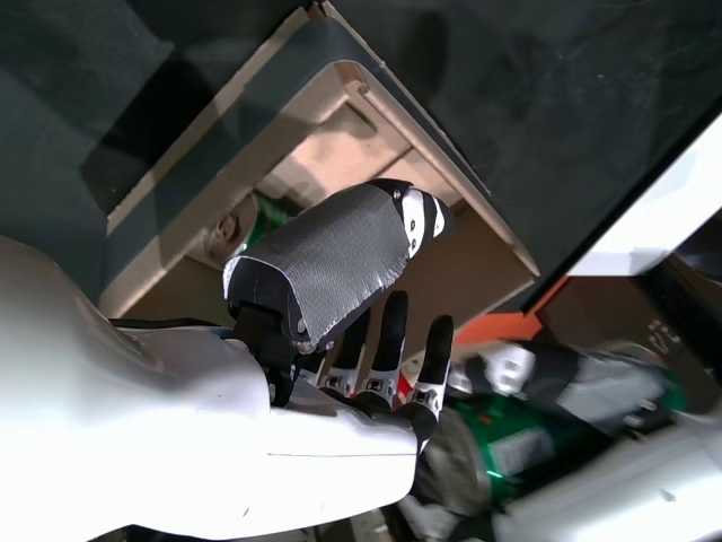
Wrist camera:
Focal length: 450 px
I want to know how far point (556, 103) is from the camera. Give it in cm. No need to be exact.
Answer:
34 centimeters from the camera.
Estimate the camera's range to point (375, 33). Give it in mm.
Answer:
I'd say 252 millimeters.
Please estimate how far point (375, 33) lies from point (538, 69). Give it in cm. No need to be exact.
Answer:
Around 13 centimeters.
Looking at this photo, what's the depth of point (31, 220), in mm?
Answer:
Around 268 millimeters.
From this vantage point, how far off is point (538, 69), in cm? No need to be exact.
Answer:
Looks like 31 centimeters.
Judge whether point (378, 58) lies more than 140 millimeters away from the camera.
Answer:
yes
